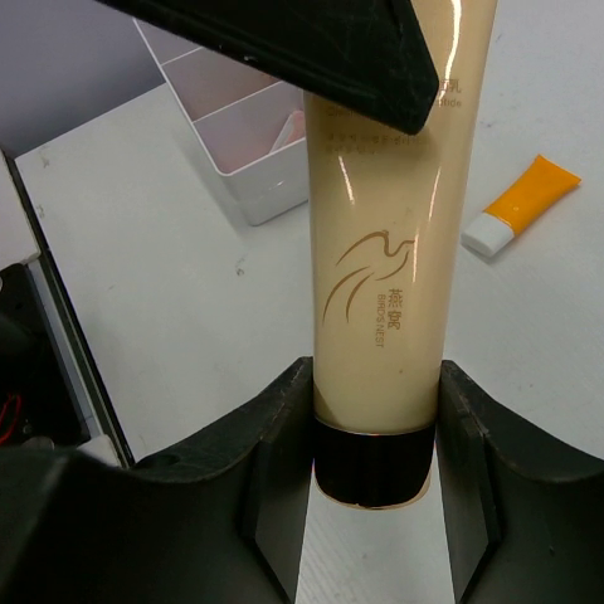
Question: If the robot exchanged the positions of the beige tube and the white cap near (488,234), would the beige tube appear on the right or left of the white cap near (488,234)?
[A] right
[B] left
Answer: A

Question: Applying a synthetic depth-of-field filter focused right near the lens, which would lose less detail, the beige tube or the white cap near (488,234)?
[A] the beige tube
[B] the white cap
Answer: A

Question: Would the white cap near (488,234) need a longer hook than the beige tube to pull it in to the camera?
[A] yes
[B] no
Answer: A

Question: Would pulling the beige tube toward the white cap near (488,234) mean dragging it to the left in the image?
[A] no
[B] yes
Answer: A

